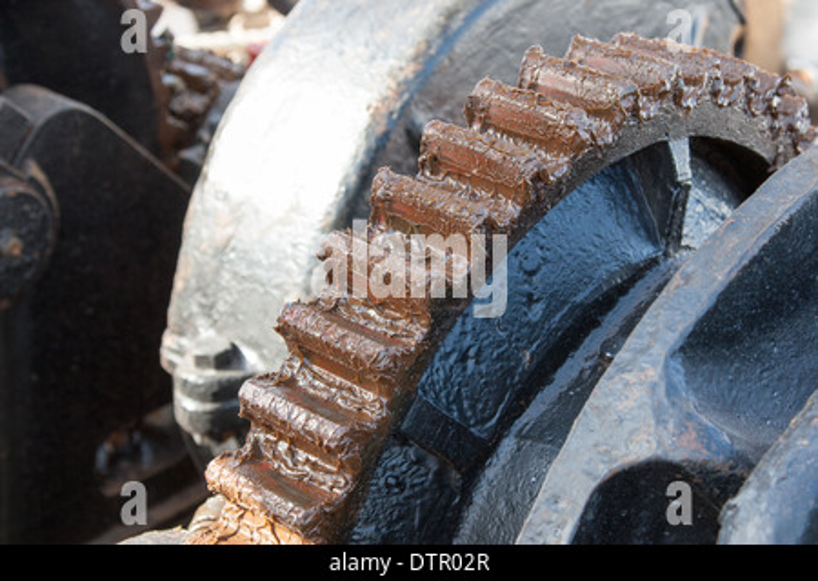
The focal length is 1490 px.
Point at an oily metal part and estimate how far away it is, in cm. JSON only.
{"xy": [466, 198], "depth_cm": 104.5}
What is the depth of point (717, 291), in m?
0.928
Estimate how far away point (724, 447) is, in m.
0.889
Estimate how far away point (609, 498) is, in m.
0.887
